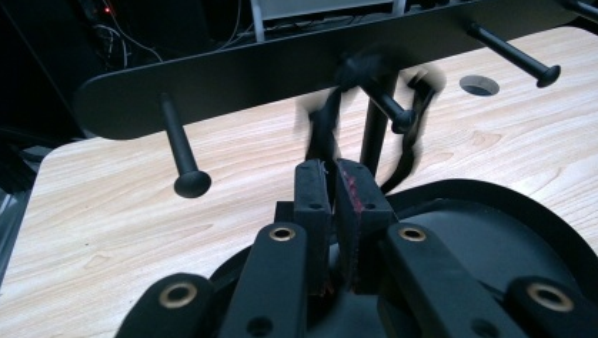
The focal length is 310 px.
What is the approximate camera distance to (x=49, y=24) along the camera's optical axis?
40.12 inches

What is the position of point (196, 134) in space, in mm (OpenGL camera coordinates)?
(-124, 41, -374)

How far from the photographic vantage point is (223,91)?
0.351 feet

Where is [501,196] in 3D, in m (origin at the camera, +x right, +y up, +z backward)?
(0.175, -0.023, -0.266)

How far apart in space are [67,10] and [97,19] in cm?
44.5

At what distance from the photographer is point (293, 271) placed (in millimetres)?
58

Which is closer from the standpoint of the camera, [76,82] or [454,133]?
[454,133]

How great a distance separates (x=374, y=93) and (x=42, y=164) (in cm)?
41.0

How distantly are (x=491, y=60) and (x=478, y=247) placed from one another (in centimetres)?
32.2

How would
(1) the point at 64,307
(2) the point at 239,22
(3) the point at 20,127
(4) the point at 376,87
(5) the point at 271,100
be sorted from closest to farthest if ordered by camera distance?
1. (4) the point at 376,87
2. (5) the point at 271,100
3. (1) the point at 64,307
4. (3) the point at 20,127
5. (2) the point at 239,22

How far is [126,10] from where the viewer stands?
1548mm

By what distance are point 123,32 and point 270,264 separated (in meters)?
1.872

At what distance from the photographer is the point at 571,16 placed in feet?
0.534

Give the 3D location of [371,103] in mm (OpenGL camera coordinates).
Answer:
(38, 34, -162)

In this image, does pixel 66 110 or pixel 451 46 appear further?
pixel 66 110

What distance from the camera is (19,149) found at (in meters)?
1.089

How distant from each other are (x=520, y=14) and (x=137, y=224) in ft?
1.058

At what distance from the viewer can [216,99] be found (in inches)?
4.24

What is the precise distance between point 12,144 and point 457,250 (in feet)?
4.538

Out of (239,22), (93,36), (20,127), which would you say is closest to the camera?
(20,127)

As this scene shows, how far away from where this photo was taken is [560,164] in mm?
315

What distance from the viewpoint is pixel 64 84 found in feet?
3.736

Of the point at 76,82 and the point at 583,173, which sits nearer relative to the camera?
the point at 583,173
